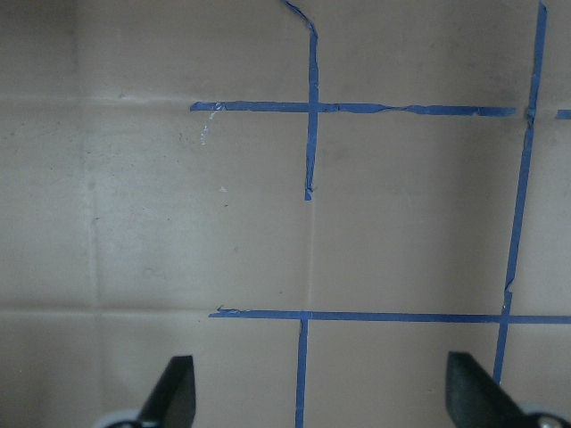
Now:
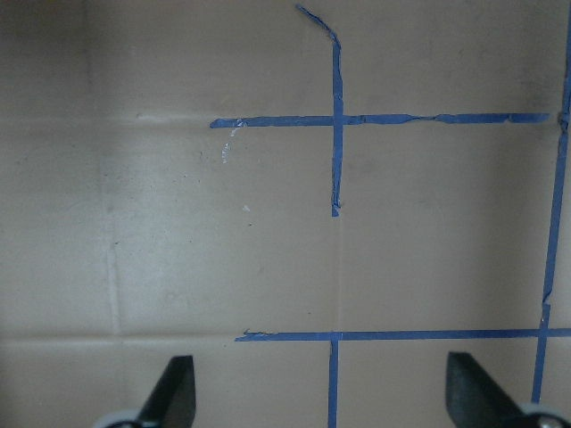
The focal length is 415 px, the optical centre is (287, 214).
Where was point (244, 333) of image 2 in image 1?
[218, 310]
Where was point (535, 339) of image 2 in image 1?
[497, 325]
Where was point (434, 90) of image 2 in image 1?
[406, 81]
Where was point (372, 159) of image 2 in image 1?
[345, 146]
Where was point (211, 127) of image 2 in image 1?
[190, 109]
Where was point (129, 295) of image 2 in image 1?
[109, 269]
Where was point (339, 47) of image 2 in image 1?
[316, 37]
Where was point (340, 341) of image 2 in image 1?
[309, 320]
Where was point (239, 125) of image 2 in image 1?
[218, 108]
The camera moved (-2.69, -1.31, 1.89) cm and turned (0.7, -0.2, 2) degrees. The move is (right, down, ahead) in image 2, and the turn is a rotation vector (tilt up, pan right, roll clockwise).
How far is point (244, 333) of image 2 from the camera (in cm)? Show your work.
Same point in image 1: (218, 310)
Lens distortion: small
Corrected for the turn = (218, 310) rotated by (-0.7, 0.2, -2) degrees = (223, 318)
Parallax in x = 223 - 244 = -21 px
Pixels from centre = 223 - 287 = -64 px
Depth = (focal length × move right - pixels from centre × move ahead) / parallax = (415 × (-2.69) - (-64) × 1.89) / (-21) = (-1116.35 - (-120.96)) / (-21) = -995.39 / (-21) = 47.4 cm
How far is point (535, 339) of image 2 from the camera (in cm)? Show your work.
Same point in image 1: (497, 325)
Lens distortion: small
Corrected for the turn = (497, 325) rotated by (-0.7, 0.2, -2) degrees = (503, 323)
Parallax in x = 503 - 535 = -32 px
Pixels from centre = 503 - 287 = 216 px
Depth = (focal length × move right - pixels from centre × move ahead) / parallax = (415 × (-2.69) - 216 × 1.89) / (-32) = (-1116.35 - 408.24) / (-32) = -1524.59 / (-32) = 47.6 cm
